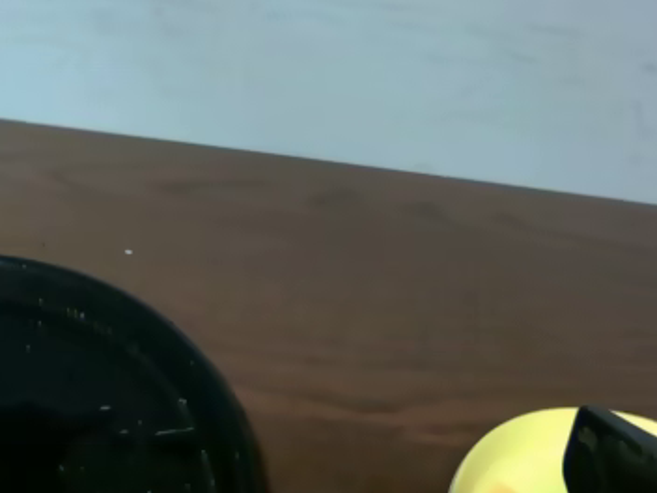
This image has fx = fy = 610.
[INFO] point (361, 460) vs the pale wall at (265, 15) nearer: point (361, 460)
[INFO] point (465, 62) range from camera (cm): 57.4
[INFO] depth order point (90, 251) vs point (303, 27) - farther: point (303, 27)
